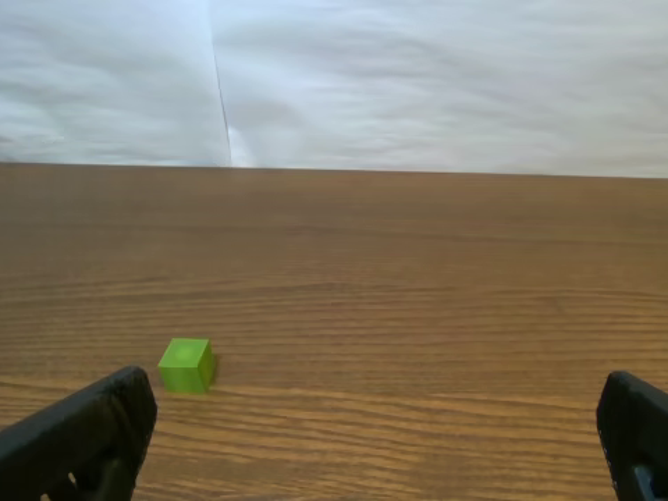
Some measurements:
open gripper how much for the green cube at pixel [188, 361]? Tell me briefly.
Around 35mm across.
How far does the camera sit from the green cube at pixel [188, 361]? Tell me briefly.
Close to 297mm.
